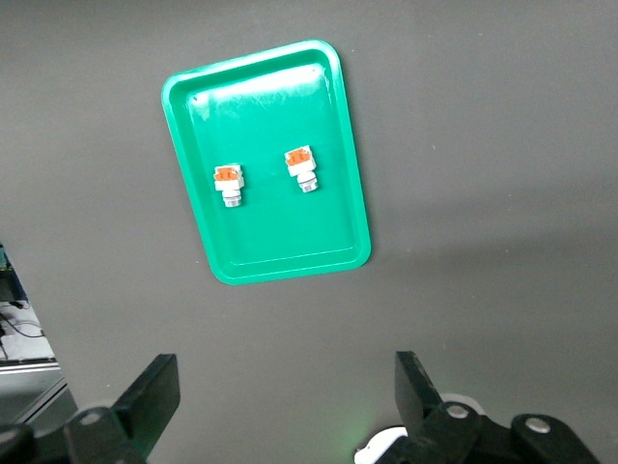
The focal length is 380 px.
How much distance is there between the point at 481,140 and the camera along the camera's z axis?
52.6cm

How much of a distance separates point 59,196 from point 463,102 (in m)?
0.671

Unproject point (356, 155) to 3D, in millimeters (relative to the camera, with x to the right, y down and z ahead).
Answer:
(66, -119, 553)

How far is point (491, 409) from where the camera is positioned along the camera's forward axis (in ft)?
2.155

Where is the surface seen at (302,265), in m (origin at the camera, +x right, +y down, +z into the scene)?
(-0.015, 0.047, 0.603)

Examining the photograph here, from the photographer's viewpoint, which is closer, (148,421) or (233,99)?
(148,421)

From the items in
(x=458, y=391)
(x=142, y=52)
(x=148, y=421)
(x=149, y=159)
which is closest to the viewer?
(x=148, y=421)

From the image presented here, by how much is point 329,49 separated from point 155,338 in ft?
1.927

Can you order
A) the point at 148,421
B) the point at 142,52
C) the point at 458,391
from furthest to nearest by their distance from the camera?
the point at 458,391, the point at 142,52, the point at 148,421

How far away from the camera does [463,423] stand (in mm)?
100

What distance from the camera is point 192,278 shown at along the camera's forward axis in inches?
25.93

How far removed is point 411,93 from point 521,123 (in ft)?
0.514

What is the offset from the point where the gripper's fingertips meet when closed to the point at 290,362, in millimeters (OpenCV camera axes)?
(-30, 168, 520)

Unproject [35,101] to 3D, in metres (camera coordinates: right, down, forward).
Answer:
(-0.445, -0.216, 0.597)

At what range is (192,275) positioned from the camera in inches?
25.85

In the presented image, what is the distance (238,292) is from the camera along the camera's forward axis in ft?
2.147

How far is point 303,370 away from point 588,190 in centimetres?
53.8

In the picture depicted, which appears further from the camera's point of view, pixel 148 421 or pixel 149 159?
pixel 149 159

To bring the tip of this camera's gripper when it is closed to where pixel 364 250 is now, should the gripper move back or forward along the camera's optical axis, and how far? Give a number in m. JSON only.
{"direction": "forward", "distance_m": 0.408}

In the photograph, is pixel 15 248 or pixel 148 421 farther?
pixel 15 248

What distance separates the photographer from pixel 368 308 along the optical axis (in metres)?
0.630

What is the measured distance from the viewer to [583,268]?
0.561 m

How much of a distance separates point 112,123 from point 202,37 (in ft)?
0.656

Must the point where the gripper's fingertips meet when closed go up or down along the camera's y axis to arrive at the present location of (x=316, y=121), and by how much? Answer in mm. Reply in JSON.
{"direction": "up", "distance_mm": 230}

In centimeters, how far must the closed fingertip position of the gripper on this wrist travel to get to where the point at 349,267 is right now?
42.5

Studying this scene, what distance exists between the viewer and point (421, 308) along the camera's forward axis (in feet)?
2.024

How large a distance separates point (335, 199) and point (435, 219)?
15.6 centimetres
